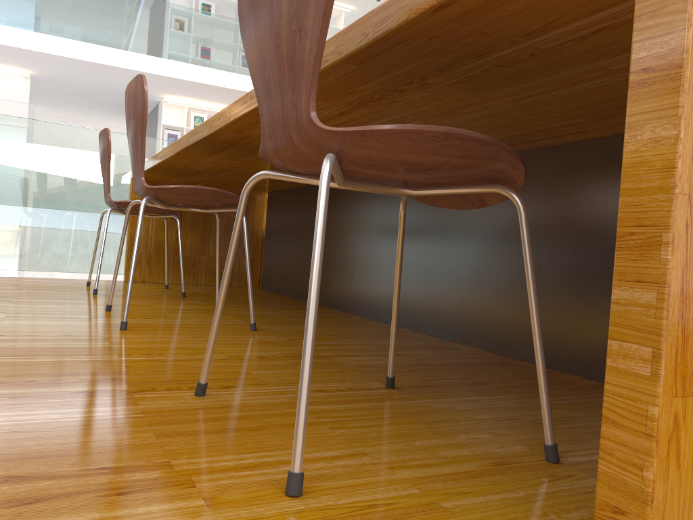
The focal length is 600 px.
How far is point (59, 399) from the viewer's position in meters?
0.89

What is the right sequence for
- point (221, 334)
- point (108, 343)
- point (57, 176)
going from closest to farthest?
point (108, 343) → point (221, 334) → point (57, 176)

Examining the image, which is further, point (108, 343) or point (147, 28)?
point (147, 28)

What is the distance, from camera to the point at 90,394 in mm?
935

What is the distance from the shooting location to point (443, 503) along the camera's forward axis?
62cm

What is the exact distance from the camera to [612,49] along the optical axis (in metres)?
0.83

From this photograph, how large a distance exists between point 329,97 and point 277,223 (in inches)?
82.0

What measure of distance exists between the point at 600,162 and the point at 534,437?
0.76 m

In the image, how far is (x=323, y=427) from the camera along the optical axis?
0.85 metres

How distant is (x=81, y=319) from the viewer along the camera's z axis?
5.69 feet

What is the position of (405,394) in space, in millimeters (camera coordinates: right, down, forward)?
(108, 244, 1092)

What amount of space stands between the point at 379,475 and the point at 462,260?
1.20 meters

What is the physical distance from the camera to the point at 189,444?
739 mm

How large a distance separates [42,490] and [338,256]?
79.8 inches

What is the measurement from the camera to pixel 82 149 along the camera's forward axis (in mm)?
3146

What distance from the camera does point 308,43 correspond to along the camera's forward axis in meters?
0.71

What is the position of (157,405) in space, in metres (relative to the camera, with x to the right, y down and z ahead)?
(-0.28, 0.22, 0.90)

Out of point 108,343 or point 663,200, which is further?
point 108,343

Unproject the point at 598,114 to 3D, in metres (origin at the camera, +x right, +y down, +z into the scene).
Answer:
(0.50, -0.29, 1.18)

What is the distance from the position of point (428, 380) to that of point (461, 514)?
637 mm

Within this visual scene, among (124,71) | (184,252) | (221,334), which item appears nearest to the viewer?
(221,334)

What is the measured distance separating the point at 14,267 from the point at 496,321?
2.48 m

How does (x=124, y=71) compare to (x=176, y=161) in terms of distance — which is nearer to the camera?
(x=176, y=161)
